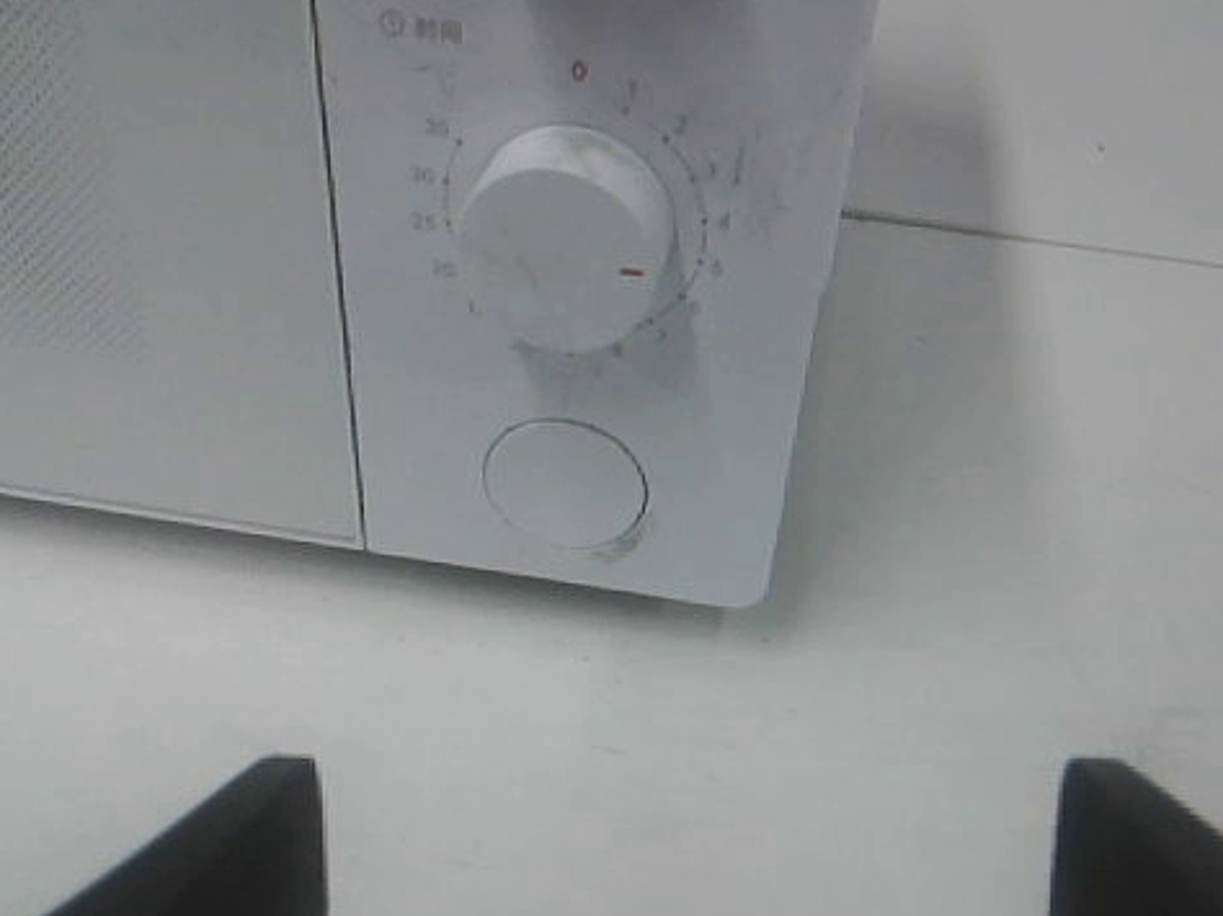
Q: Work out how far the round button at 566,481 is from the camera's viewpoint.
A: About 275 millimeters from the camera.
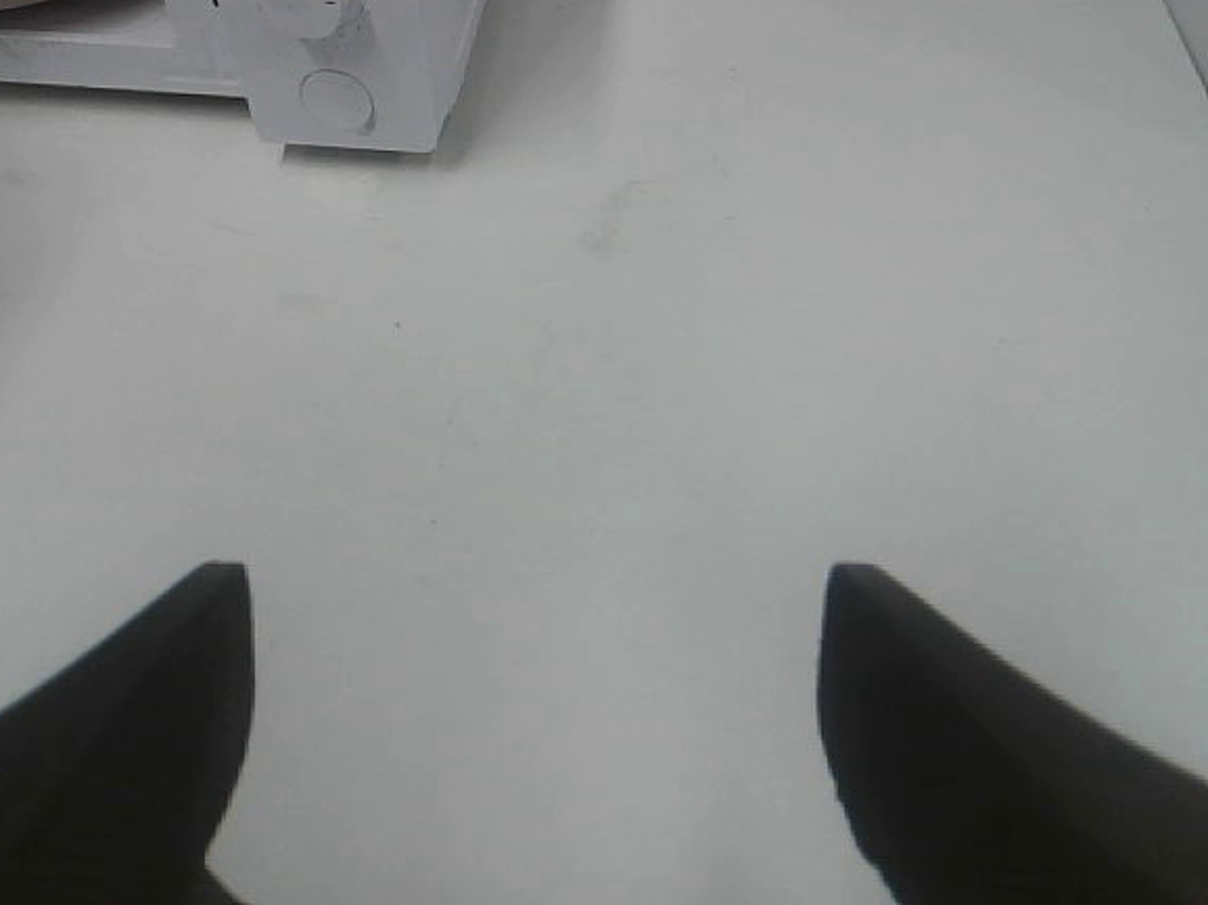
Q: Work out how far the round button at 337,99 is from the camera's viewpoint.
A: About 500 millimeters from the camera.
